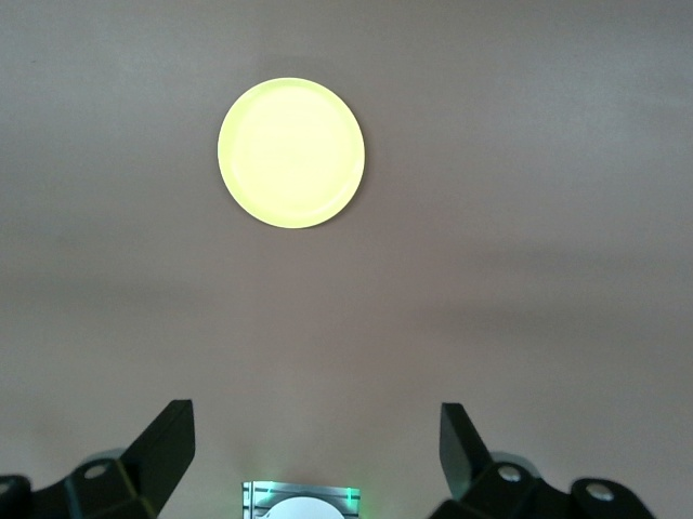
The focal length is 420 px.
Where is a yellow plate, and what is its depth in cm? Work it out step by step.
Pixel: (292, 154)
Opposite edges: (237, 99), (344, 206)
Size in pixels = sqrt((344 - 237)^2 + (206 - 99)^2) = 151 px
Physical size ≈ 18.5 cm
Distance from the camera = focal length * physical size / size in pixels = 420 * 18.5 / 151 = 51.5 cm
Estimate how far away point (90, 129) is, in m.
0.536
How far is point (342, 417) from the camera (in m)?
0.647
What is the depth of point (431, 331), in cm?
60.4
